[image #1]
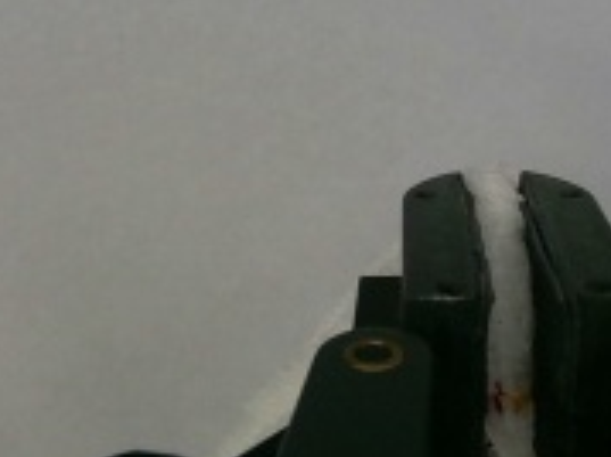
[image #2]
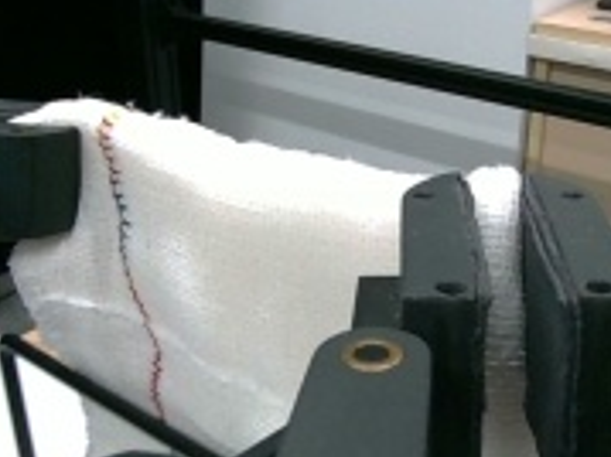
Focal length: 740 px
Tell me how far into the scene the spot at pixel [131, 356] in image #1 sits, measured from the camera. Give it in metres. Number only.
0.15
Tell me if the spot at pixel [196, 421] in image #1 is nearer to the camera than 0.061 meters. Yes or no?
No
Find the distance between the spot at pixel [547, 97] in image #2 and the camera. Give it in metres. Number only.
0.99
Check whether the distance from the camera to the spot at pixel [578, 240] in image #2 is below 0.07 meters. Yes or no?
No
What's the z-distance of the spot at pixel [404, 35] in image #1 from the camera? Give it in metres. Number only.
0.17
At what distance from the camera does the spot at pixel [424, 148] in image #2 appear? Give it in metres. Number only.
1.54
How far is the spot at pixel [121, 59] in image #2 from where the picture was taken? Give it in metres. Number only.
1.56
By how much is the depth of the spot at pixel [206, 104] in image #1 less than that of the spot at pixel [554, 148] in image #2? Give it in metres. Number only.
1.22
